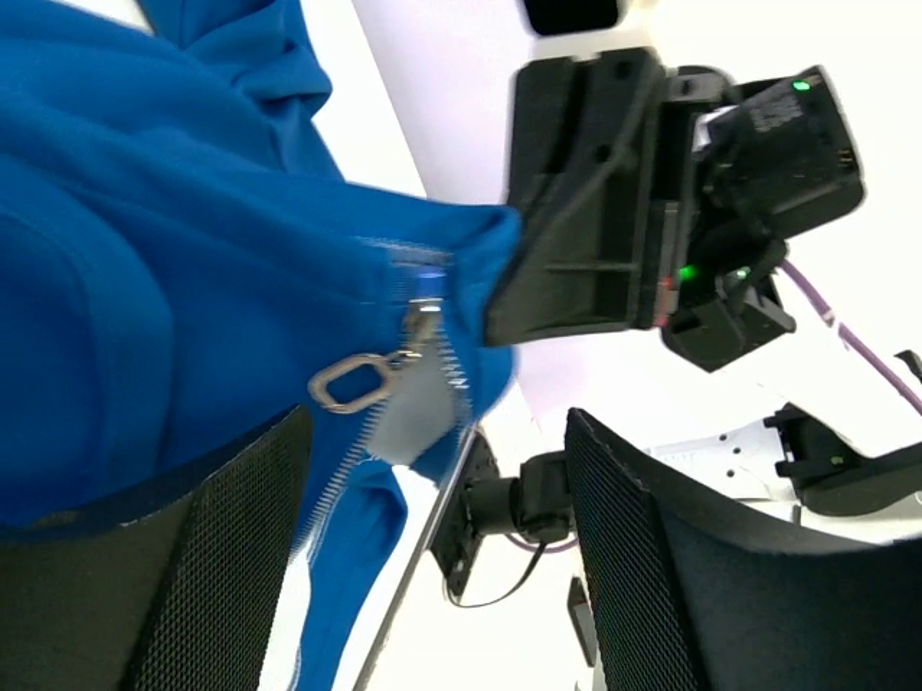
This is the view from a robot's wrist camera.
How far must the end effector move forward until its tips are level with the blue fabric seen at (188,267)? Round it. approx. 3 cm
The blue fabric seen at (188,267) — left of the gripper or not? yes
